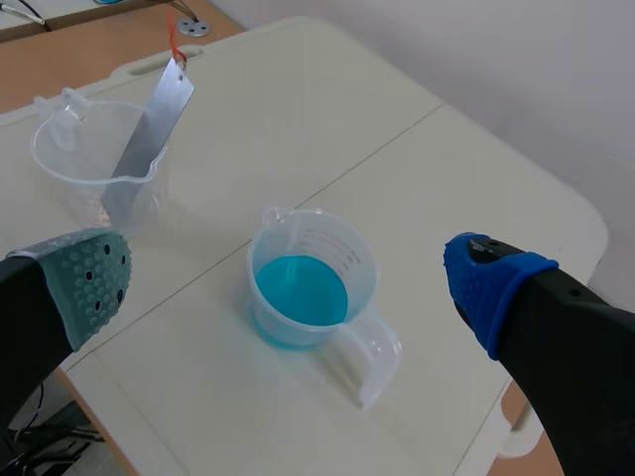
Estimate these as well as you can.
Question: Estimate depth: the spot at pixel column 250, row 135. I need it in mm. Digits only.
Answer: 436

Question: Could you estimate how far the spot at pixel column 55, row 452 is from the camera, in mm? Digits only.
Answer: 459

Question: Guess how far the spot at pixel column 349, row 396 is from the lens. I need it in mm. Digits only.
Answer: 300

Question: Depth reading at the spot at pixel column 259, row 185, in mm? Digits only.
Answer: 399

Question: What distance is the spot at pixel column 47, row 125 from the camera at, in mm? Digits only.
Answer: 286

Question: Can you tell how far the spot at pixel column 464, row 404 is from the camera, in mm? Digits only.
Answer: 313

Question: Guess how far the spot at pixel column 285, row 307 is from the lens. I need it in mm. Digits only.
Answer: 317

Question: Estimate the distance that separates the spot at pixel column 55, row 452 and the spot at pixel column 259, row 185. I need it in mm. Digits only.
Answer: 408

